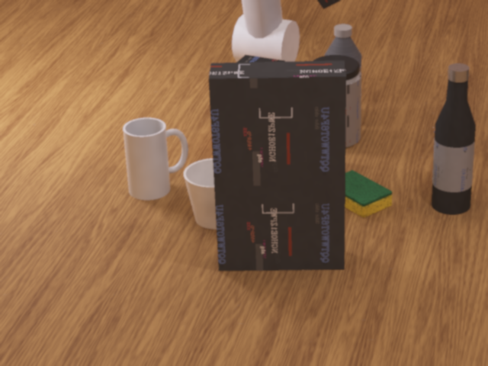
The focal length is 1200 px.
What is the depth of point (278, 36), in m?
2.12
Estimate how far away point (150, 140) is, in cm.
185.4
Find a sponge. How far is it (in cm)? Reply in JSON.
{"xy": [365, 194], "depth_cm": 184.1}
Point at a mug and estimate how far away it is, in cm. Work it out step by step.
Pixel: (150, 157)
Edges: (153, 118), (161, 196)
Span in pixels = √((161 − 153)² + (196 − 118)²) = 78 px
Actual span ≈ 12.4 cm
Distance from the camera = focal length × actual span ÷ span in pixels = 1200 × 12.4 ÷ 78 = 190.8 cm
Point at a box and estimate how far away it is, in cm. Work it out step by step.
Pixel: (279, 164)
Edges: (214, 167), (345, 164)
Span in pixels = √((345 − 214)² + (167 − 164)²) = 131 px
Actual span ≈ 17.8 cm
Distance from the camera = focal length × actual span ÷ span in pixels = 1200 × 17.8 ÷ 131 = 163.1 cm
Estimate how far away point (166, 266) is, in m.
1.73
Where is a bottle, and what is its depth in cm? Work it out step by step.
Pixel: (454, 147)
Edges: (450, 214), (458, 64)
Span in pixels = √((458 − 450)² + (214 − 64)²) = 150 px
Actual span ≈ 23.6 cm
Distance from the camera = focal length × actual span ÷ span in pixels = 1200 × 23.6 ÷ 150 = 188.8 cm
